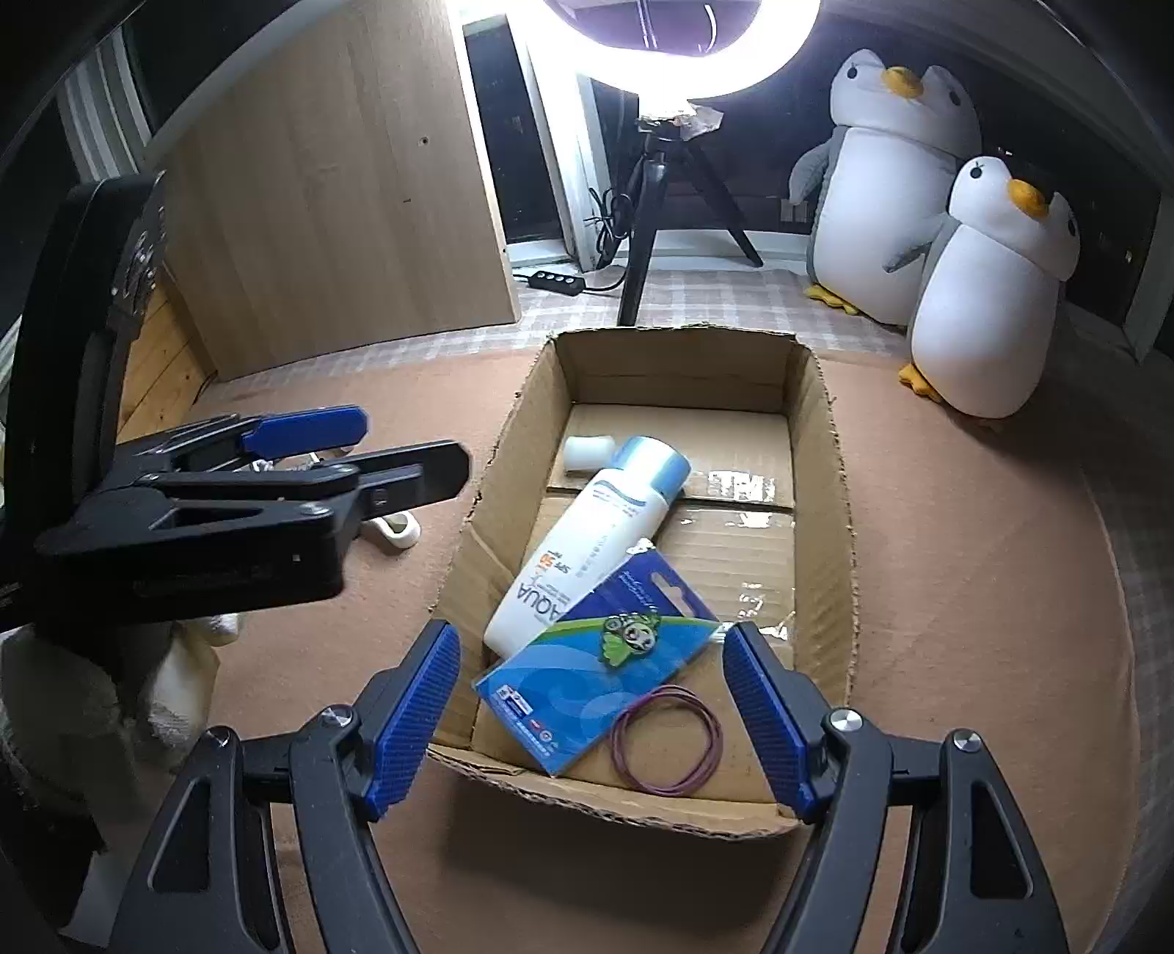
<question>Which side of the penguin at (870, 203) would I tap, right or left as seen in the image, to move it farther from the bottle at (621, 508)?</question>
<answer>Left.</answer>
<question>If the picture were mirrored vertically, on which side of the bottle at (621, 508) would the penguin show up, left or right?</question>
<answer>Right.</answer>
